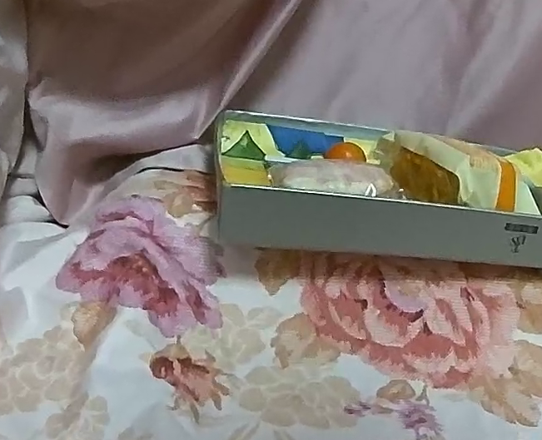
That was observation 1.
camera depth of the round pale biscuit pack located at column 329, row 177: 14.8 in.
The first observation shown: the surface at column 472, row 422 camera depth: 13.0 in.
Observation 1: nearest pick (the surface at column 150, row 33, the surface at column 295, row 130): The surface at column 150, row 33.
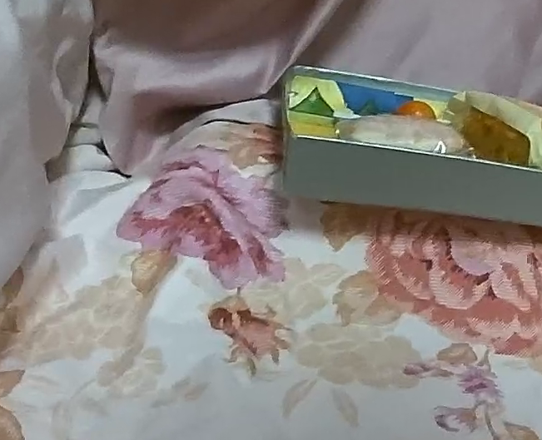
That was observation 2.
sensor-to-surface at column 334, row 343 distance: 13.5 in.
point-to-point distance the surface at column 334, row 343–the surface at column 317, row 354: 0.6 in.
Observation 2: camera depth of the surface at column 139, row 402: 11.0 in.
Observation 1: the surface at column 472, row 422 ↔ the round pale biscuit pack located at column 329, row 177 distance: 6.6 in.
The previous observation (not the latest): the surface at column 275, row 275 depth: 15.6 in.
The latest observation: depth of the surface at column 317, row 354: 13.1 in.
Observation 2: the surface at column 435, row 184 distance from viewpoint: 13.5 in.
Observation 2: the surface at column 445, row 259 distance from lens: 14.9 in.
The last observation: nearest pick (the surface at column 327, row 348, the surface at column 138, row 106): The surface at column 327, row 348.
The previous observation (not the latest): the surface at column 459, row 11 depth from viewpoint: 25.6 in.
